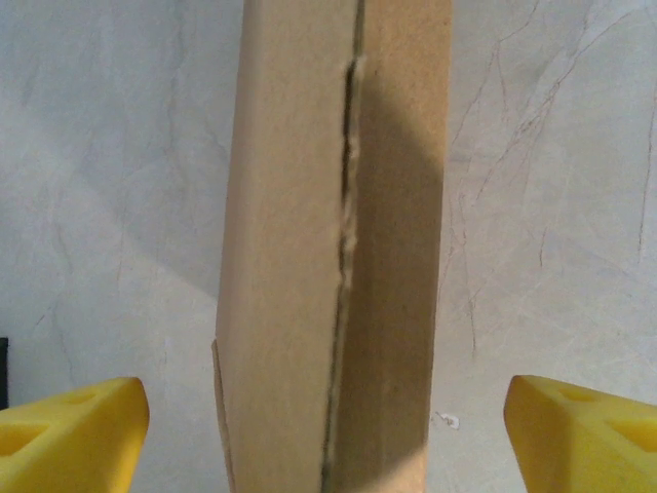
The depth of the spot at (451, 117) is 20.9 centimeters.
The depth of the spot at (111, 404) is 8.0 centimeters.
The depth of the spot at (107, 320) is 26.7 centimeters.
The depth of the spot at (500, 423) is 18.2 centimeters.
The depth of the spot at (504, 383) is 18.3 centimeters.
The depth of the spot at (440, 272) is 20.0 centimeters.
